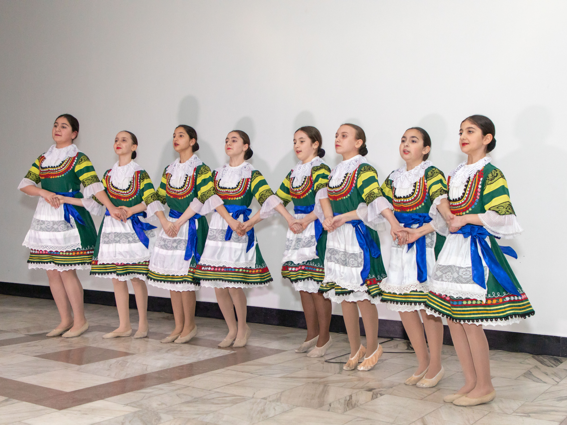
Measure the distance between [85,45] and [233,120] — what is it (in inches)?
82.5

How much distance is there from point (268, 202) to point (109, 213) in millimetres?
1229

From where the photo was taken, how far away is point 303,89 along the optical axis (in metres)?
4.67

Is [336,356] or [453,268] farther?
[336,356]

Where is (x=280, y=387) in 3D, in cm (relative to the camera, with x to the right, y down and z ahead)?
(-1, 92, 295)

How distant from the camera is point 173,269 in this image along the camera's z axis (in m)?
3.94

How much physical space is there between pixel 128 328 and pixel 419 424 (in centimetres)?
257

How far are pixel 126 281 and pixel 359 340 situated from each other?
6.07ft

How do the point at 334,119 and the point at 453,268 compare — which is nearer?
the point at 453,268

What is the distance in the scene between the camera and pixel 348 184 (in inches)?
130

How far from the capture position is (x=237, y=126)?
5017 mm

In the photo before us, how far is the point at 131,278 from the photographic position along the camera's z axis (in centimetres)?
419

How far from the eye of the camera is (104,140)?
580 centimetres

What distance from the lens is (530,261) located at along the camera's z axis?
149 inches

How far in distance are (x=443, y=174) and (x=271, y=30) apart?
2233 mm

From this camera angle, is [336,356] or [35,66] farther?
[35,66]

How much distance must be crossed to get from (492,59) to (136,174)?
264cm

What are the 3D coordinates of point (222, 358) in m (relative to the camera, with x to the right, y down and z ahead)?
(-0.39, 0.93, 3.60)

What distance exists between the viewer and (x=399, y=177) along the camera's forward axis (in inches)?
124

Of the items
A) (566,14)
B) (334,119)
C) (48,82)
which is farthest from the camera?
(48,82)

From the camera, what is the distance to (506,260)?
2688mm

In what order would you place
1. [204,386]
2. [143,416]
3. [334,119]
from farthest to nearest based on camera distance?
[334,119] > [204,386] > [143,416]

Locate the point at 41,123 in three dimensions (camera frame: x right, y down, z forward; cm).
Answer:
(-266, -98, 624)
